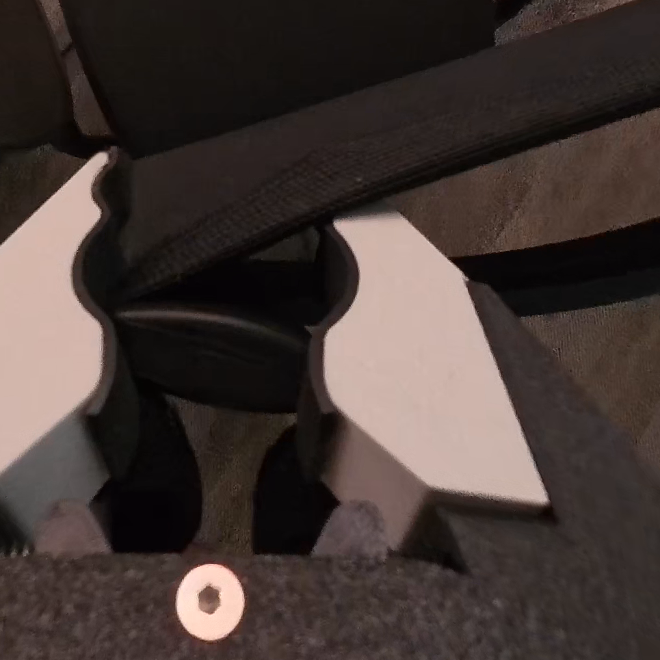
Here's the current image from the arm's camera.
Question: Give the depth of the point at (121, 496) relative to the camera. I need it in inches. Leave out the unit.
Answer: 4.9

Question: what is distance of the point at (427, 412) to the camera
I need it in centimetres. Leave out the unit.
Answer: 7.9

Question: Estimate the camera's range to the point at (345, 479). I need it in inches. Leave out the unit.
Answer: 3.1

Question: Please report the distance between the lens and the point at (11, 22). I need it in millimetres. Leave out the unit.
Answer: 384

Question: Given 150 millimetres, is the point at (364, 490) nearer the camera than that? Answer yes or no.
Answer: yes

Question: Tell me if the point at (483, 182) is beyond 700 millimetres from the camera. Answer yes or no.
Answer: yes

